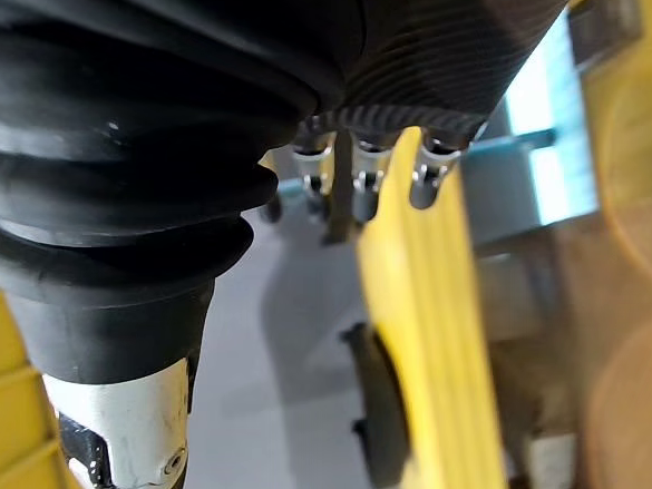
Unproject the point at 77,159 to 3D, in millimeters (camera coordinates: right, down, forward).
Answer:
(-31, -11, 43)

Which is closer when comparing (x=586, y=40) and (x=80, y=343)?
(x=80, y=343)

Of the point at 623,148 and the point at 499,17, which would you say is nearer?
the point at 499,17

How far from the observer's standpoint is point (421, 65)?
7.2 cm

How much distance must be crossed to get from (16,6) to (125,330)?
0.044 m

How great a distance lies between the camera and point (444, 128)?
92 millimetres

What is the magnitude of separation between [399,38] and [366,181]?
8.8 cm

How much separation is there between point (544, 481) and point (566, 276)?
256mm

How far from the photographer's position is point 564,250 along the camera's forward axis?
42.9cm

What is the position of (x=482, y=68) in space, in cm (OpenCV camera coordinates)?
(3.3, -3.7, 7.3)

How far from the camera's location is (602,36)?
1.876ft

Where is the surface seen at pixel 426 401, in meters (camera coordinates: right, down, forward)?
(0.080, 0.125, 0.262)

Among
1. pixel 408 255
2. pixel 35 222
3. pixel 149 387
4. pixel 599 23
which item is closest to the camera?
pixel 35 222

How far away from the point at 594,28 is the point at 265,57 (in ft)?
2.543

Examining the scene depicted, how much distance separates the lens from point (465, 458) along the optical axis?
0.268m

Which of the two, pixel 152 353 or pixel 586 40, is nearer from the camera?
pixel 152 353

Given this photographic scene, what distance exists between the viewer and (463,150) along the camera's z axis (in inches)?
4.58

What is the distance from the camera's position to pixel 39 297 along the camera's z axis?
0.048m

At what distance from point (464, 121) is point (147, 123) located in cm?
7.5

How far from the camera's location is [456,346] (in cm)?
26.9

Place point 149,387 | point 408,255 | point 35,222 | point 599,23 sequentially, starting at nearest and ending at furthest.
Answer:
1. point 35,222
2. point 149,387
3. point 408,255
4. point 599,23

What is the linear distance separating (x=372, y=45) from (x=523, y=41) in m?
0.031

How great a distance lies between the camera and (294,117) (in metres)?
0.062
